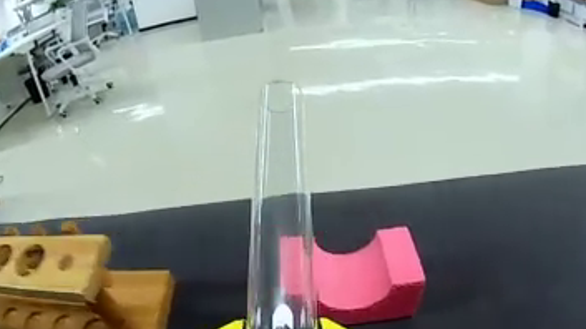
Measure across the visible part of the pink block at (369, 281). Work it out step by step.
Physical span ≈ 4.5 cm
Opposite edges: (363, 247), (377, 321)
Apparent span = √((377 - 363)² + (321 - 247)²) = 75 px
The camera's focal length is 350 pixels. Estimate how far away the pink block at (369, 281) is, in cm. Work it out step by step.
Depth = focal length · physical span / apparent span = 350 · 4.5 / 75 = 21.0 cm
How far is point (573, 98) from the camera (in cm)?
211.5
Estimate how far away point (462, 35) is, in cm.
313.9
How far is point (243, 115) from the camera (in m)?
2.128
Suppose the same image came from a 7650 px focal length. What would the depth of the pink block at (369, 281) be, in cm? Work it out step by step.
Depth = focal length · physical span / apparent span = 7650 · 4.5 / 75 = 459.0 cm
